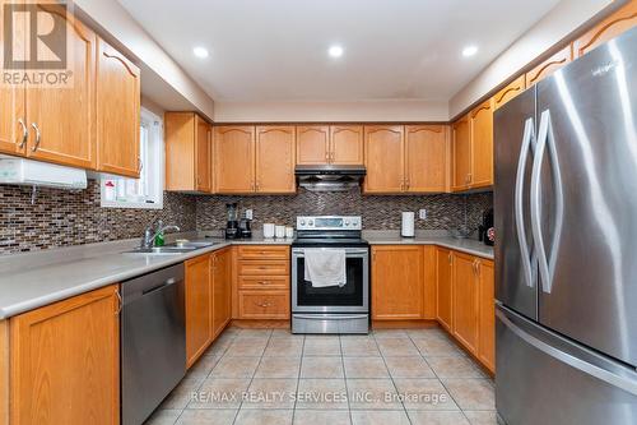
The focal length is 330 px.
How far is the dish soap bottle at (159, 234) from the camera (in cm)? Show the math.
Endpoints: (159, 220), (158, 246)
Real span: about 22.3 cm
Span in the image = sqrt((159 - 158)^2 + (246 - 220)^2) = 26 px
Depth = focal length * real span / span in the image = 330 * 22.3 / 26 = 283.0 cm
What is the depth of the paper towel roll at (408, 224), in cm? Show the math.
Endpoints: (407, 211), (407, 237)
Real span: about 29.6 cm
Span in the image = 237 - 211 = 26 px
Depth = focal length * real span / span in the image = 330 * 29.6 / 26 = 375.7 cm
